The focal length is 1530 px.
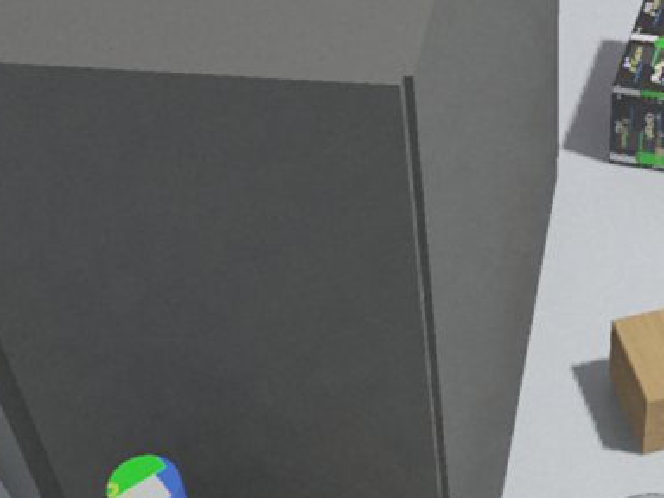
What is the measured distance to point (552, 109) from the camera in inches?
41.69

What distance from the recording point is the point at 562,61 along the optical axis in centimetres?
124.0

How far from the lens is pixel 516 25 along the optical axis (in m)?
0.810

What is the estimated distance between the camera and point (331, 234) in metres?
0.589

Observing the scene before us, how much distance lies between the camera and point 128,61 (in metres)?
0.552

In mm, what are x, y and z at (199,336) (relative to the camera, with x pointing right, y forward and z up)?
(-57, 654, -37)

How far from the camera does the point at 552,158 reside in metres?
1.092

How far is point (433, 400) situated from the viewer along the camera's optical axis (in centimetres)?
66.1

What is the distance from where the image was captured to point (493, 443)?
879 mm

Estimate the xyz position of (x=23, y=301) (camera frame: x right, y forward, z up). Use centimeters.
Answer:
(-13.4, 66.2, -2.3)

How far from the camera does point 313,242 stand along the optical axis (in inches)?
23.41
